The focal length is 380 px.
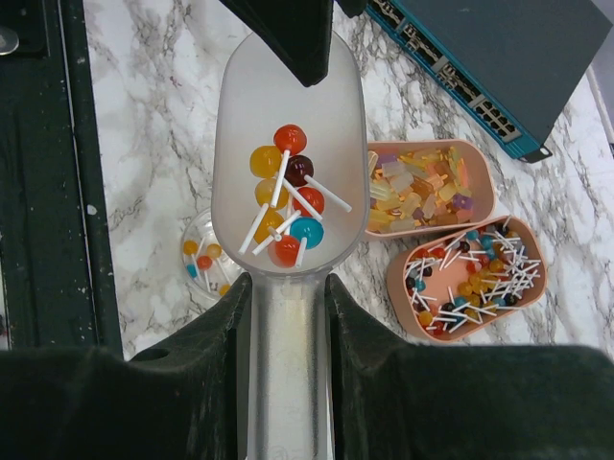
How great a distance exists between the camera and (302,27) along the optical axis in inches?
5.76

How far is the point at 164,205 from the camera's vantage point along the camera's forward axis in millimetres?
358

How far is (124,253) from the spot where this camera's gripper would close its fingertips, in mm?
249

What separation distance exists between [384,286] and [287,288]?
0.990ft

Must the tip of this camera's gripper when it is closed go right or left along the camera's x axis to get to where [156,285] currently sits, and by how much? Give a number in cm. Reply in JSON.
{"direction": "left", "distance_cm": 13.4}

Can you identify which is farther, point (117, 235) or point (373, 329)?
point (117, 235)

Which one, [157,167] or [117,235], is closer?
[117,235]

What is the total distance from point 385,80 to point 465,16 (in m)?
0.134

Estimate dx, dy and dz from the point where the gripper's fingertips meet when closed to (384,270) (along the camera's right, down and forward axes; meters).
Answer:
(0.088, 0.023, 0.267)

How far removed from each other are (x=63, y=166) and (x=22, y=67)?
101 mm

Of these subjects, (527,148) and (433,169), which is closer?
(433,169)

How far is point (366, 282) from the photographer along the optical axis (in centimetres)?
40.6

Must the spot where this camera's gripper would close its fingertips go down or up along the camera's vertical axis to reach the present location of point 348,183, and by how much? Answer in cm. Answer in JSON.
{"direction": "up", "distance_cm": 3.7}

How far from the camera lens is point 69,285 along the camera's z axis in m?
0.321

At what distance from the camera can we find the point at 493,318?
396 millimetres

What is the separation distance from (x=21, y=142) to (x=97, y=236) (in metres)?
0.106

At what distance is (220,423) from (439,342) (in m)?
0.351

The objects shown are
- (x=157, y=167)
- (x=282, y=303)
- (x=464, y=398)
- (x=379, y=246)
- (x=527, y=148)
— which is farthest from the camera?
(x=527, y=148)

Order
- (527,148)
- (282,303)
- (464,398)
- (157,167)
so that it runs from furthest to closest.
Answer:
(527,148) → (157,167) → (282,303) → (464,398)

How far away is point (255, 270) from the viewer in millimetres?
127

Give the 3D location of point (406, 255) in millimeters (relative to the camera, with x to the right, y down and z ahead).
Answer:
(99, 23, 389)

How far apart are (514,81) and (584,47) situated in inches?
6.37

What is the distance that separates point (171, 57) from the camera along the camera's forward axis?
1.276 ft

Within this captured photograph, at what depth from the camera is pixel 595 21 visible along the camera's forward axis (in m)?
0.554

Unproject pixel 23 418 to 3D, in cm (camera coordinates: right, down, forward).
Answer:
(-2.3, 1.5, 3.0)

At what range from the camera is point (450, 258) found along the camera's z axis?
17.12 inches

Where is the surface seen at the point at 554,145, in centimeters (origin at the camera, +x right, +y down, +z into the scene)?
(35.6, -12.7, 54.1)
